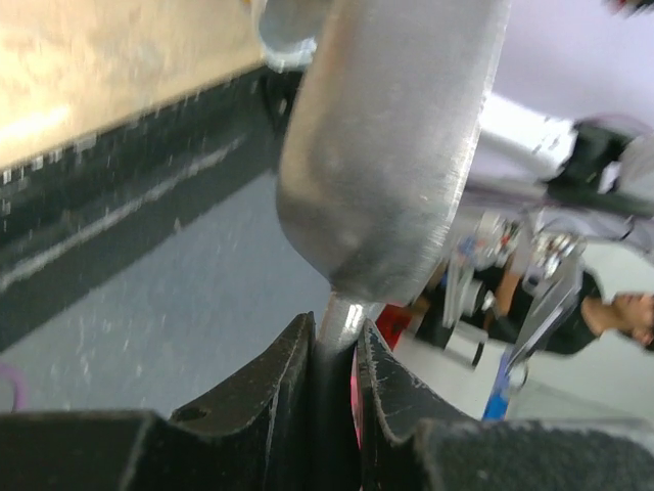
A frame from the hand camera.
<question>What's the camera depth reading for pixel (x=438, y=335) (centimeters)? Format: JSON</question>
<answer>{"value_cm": 215.4}</answer>
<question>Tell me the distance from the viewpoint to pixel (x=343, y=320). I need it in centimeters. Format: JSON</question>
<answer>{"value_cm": 11.2}</answer>
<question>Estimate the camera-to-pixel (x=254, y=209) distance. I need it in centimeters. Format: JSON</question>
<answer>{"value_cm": 51.9}</answer>
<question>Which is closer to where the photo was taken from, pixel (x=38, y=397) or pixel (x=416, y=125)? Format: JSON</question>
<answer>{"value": "pixel (x=416, y=125)"}</answer>
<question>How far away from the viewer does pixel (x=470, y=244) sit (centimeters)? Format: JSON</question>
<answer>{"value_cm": 106.1}</answer>
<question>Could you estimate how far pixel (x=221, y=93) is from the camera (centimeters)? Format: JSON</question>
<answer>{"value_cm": 43.6}</answer>
